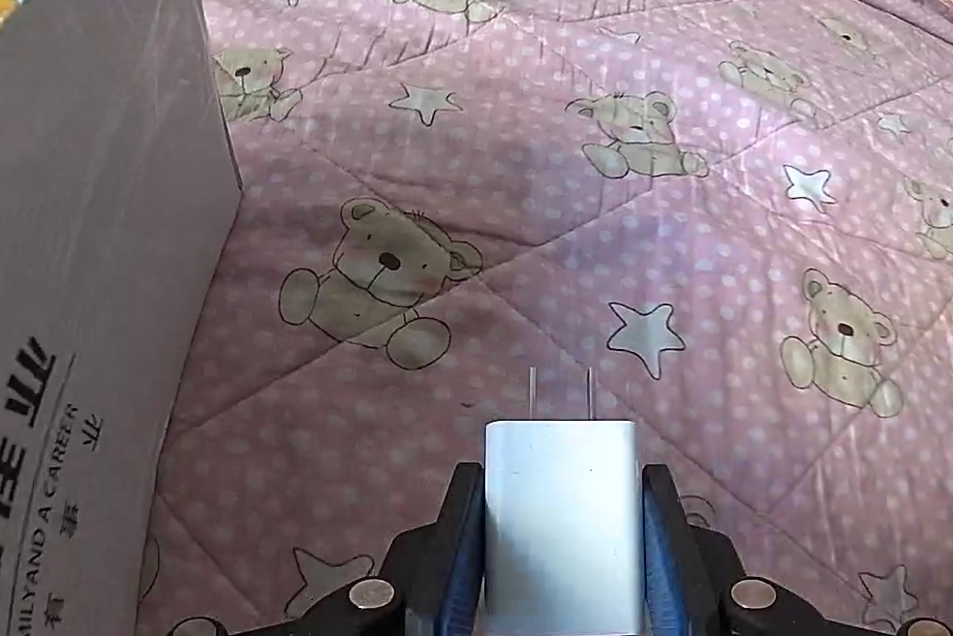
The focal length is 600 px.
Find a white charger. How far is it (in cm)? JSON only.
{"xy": [562, 528], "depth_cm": 10.5}
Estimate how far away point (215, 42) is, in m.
0.227
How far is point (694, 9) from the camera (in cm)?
32.6
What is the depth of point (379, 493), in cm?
15.5
